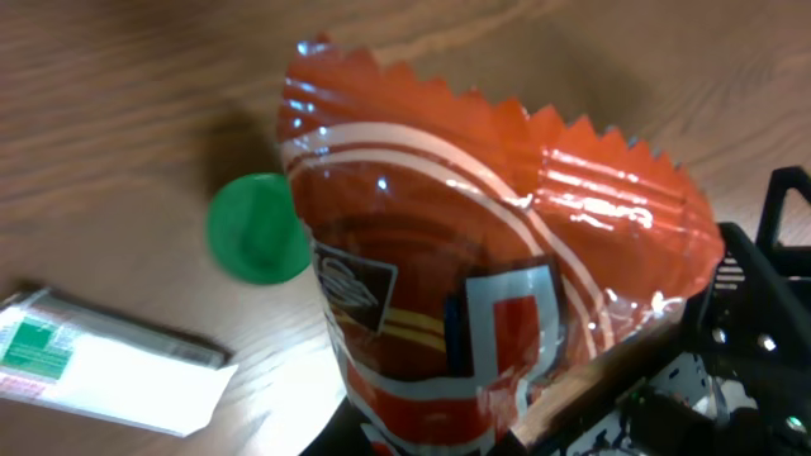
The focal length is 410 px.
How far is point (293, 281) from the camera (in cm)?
32.4
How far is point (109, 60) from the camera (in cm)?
26.9
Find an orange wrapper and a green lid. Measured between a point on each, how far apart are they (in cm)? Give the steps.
Orange wrapper: at (451, 245), depth ≈ 6.4 cm
Green lid: at (257, 238), depth ≈ 23.9 cm
Difference across the image ≈ 9.4 cm
Depth difference = 23.9 - 6.4 = 17.5 cm
Total distance = sqrt(difference across the image^2 + depth difference^2) = sqrt(9.4^2 + 17.5^2) = 19.9 cm
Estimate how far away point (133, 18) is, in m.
0.272
